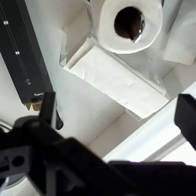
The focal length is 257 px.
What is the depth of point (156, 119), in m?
0.751
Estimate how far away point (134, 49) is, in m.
0.356
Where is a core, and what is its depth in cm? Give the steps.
Position in the image: (126, 22)
Edges: (122, 37), (136, 8)
Apparent span = √((136 - 122)² + (37 - 8)²) = 32 px
Real span ≈ 4.2 cm
Distance = focal length · real span / apparent span = 257 · 4.2 / 32 = 33.7 cm
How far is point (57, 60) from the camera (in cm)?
75.3
